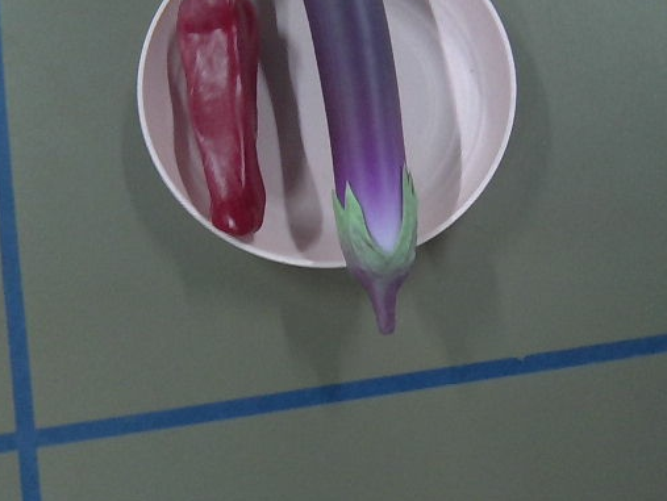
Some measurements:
Q1. Tell me the distance from the viewpoint to the surface at (642, 449). I need it in centimeters. Round it. Don't use digits.
A1. Thirty-two centimetres

Q2. Tell me the distance from the viewpoint to the surface at (246, 374). I need it in centimeters. Round it. Don't use digits.
A2. Thirty-four centimetres

Q3. What is the distance between the camera and the surface at (176, 466)? I need it in centimeters. Round it. Don't use digits.
A3. Thirty-three centimetres

Q4. depth of the surface at (137, 116)
I need it in centimeters. Round it. Don't use digits.
A4. Thirty-six centimetres

